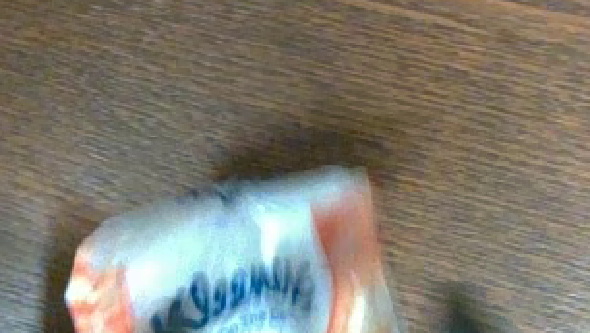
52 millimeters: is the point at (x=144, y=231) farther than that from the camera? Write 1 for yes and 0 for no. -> 1
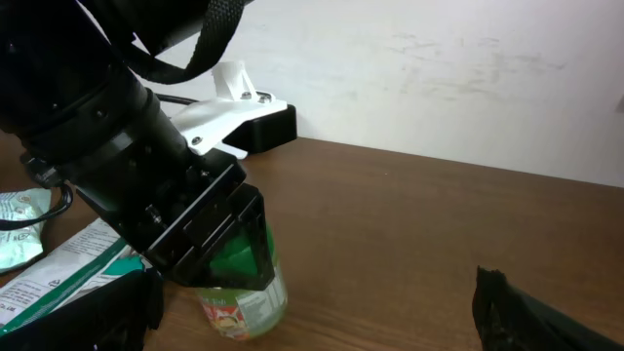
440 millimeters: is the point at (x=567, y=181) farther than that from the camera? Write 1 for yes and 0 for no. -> 1
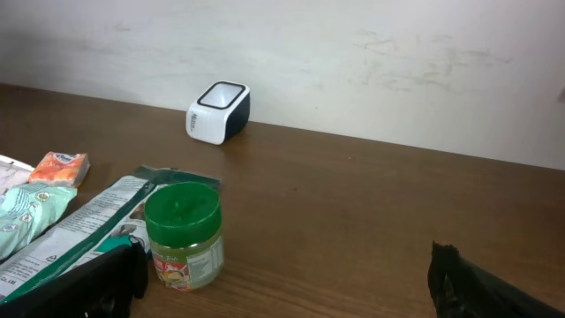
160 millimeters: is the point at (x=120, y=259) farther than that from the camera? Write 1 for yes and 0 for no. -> 0
